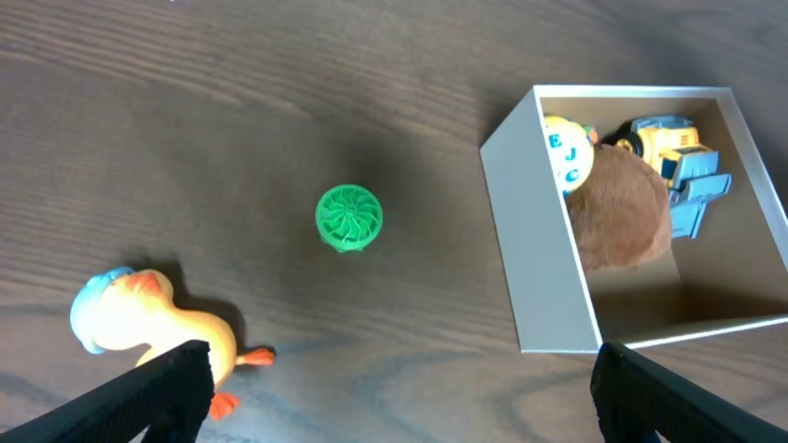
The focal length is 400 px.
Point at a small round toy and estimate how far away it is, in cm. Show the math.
Position in the image: (568, 135)
Opposite edges: (568, 121), (578, 184)
Size in pixels = sqrt((578 - 568)^2 + (184 - 121)^2) = 64 px
Actual size: about 4.8 cm
Depth = focal length * actual size / size in pixels = 400 * 4.8 / 64 = 30.0 cm
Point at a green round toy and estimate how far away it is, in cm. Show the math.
Position in the image: (349, 213)
Opposite edges: (315, 218), (382, 218)
Size in pixels = 382 - 315 = 67 px
Actual size: about 5.1 cm
Depth = focal length * actual size / size in pixels = 400 * 5.1 / 67 = 30.4 cm
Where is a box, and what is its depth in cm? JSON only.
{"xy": [709, 291], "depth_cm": 35.7}
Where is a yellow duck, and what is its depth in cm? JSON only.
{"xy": [127, 315], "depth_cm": 24.2}
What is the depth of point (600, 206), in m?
0.316
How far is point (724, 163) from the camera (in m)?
0.329
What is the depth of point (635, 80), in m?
0.452
